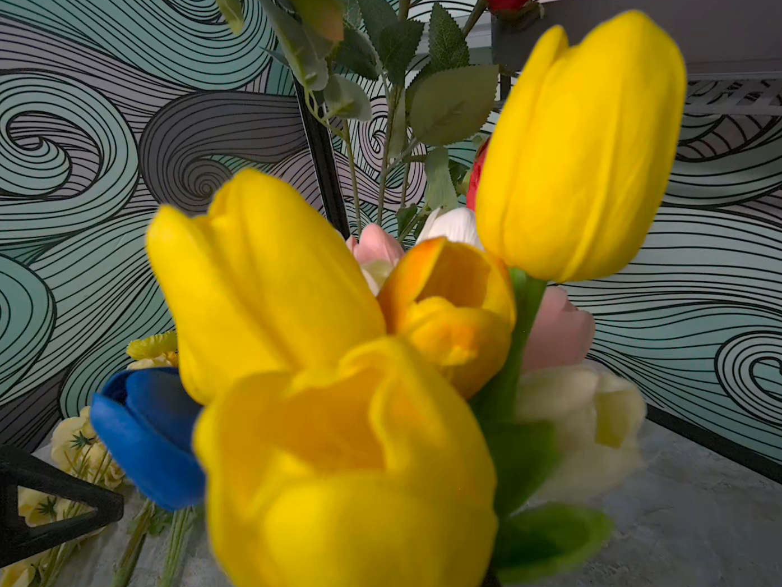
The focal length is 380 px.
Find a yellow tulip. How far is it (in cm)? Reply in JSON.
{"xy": [581, 151], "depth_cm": 6.0}
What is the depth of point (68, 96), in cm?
45.9
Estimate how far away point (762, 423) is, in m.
0.407
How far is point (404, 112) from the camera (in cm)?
24.7
